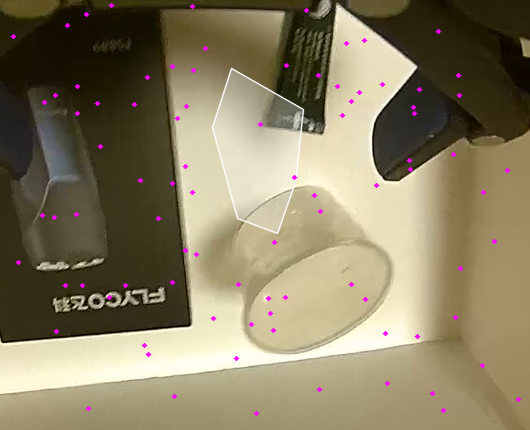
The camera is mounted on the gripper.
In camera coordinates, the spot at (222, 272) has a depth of 257 mm.
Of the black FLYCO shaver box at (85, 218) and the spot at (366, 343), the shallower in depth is the black FLYCO shaver box at (85, 218).
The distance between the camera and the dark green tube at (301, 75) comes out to 232 mm.
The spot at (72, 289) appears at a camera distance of 207 mm.
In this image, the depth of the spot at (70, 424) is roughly 232 mm.
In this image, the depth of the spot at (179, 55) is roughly 227 mm.
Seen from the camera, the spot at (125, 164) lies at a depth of 198 mm.
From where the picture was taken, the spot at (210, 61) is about 229 mm away.
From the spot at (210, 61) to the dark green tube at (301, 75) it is 36 mm.
